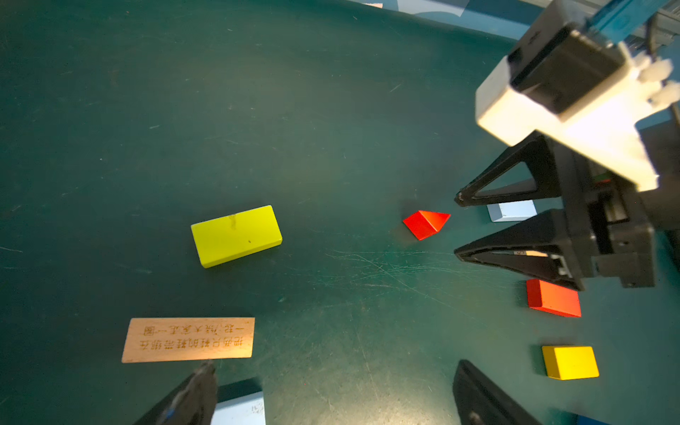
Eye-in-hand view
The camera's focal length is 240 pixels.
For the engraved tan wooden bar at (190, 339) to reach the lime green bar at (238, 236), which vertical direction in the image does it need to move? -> up
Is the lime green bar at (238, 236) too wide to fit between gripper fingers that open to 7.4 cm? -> nope
